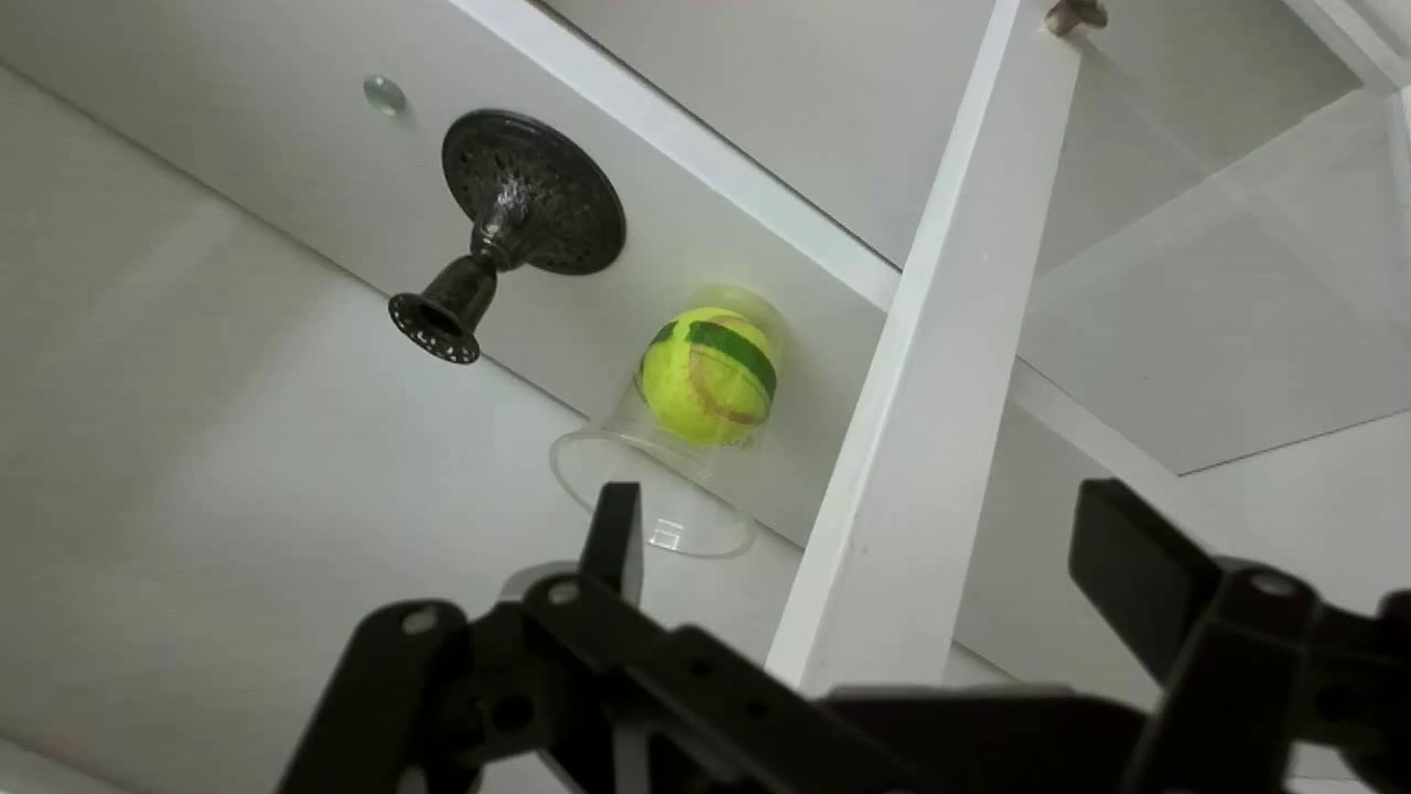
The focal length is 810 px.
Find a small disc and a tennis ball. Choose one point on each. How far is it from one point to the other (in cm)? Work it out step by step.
Small disc: at (383, 95), depth ≈ 35.4 cm
Tennis ball: at (709, 376), depth ≈ 34.3 cm
Difference in the image plane ≈ 18.8 cm
Depth difference = 35.4 - 34.3 = 1.1 cm
Distance = √(difference in the image plane² + depth difference²) = √(18.8² + 1.1²) = 18.8 cm
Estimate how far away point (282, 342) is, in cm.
47.1
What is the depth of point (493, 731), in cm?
11.3
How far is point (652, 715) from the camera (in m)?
0.090
